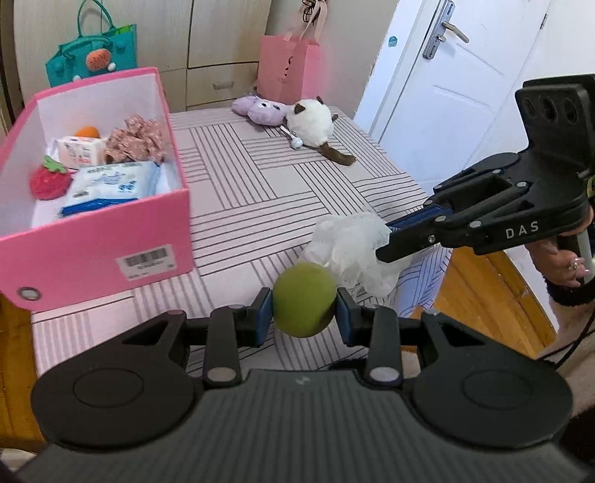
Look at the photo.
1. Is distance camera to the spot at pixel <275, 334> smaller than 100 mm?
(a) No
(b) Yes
a
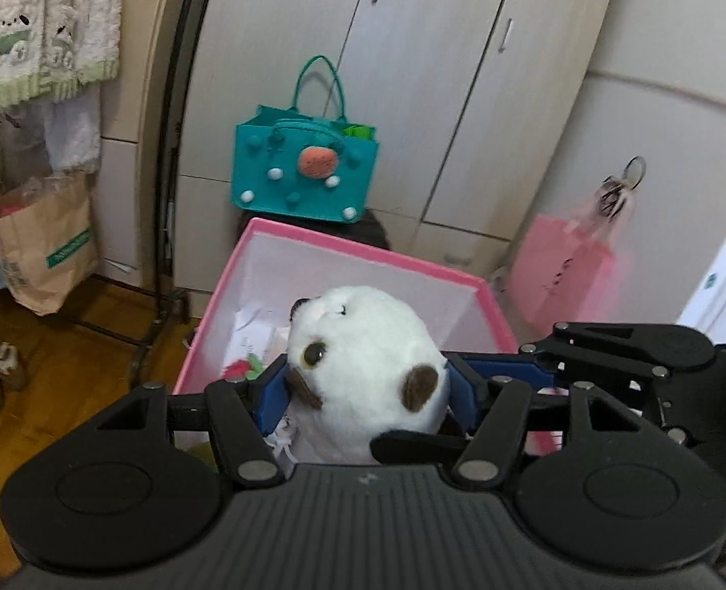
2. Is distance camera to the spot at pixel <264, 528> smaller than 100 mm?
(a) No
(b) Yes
b
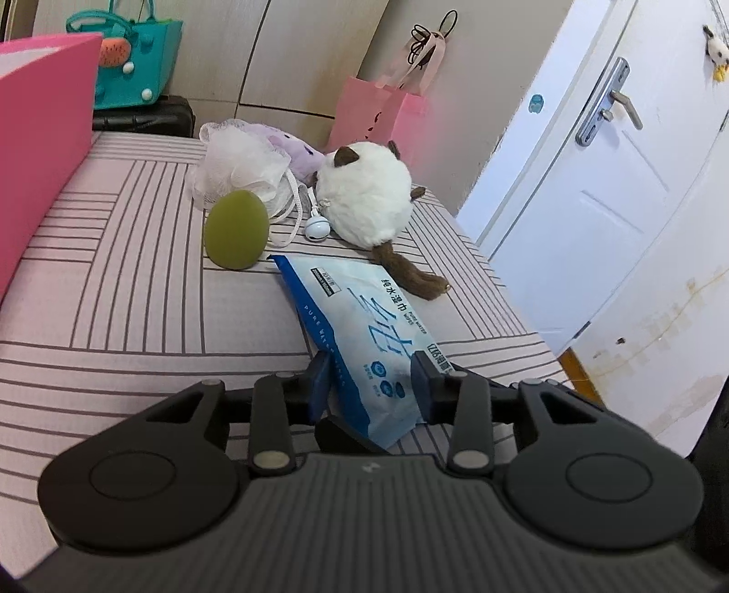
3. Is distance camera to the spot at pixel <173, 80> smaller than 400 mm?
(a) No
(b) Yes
a
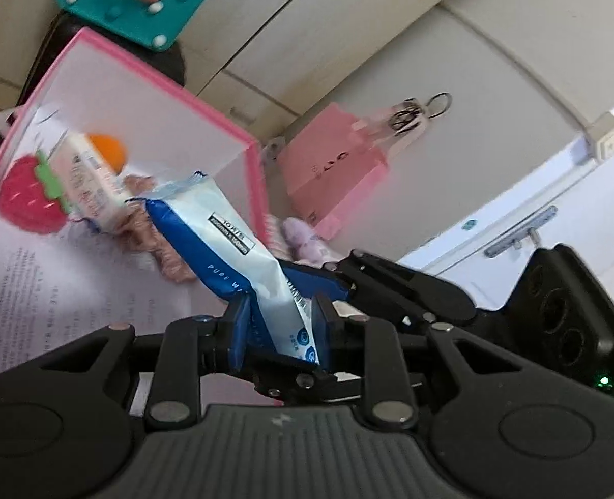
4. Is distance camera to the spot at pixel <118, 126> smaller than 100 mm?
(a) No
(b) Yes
a
